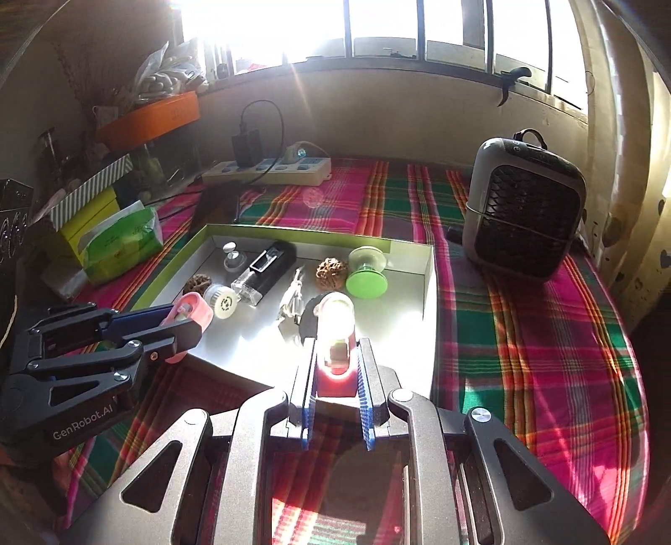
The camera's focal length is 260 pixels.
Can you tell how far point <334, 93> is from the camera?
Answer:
Roughly 40.8 cm
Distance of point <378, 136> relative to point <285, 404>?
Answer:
Roughly 50.9 cm
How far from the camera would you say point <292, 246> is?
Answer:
Roughly 24.3 cm
